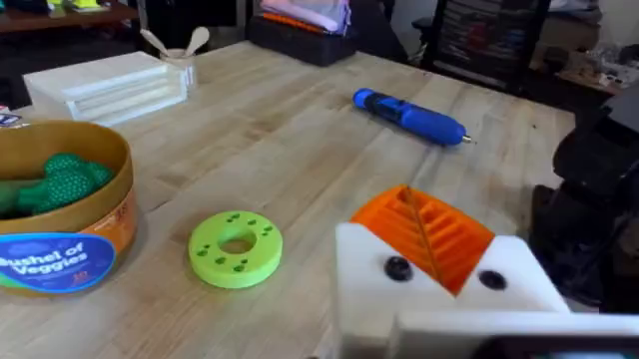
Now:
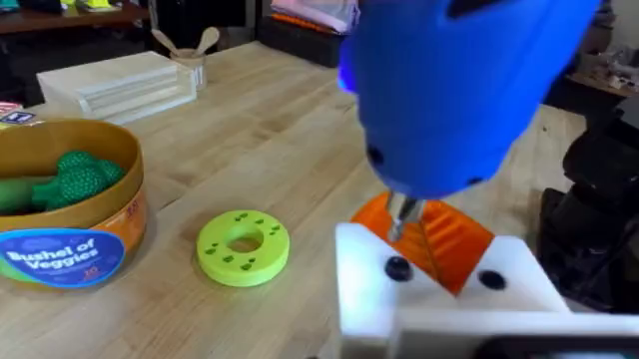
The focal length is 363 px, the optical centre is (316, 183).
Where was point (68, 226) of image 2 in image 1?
[56, 230]
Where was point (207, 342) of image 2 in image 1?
[200, 345]
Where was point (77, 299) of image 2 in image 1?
[66, 304]
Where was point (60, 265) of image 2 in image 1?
[48, 270]
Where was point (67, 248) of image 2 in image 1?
[55, 253]
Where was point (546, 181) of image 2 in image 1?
[536, 178]
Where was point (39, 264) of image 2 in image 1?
[27, 269]
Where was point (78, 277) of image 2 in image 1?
[67, 282]
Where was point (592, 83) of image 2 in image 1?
[580, 80]
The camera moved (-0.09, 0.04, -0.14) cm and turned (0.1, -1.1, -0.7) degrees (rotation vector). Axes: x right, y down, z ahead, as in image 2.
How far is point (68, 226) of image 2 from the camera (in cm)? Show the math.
In image 1: (56, 230)
Lens distortion: small
Without the rotation = (56, 230) rotated by (-0.1, 1.1, 0.7) degrees = (66, 227)
Parallax in x = 66 - 68 = -2 px, too small to triangulate
Depth by eye ~ 25.8 cm
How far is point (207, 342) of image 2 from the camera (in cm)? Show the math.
In image 1: (200, 345)
Lens distortion: small
Without the rotation = (200, 345) rotated by (-0.1, 1.1, 0.7) degrees = (206, 343)
Parallax in x = 206 - 207 = -1 px, too small to triangulate
Depth by eye ~ 28.9 cm
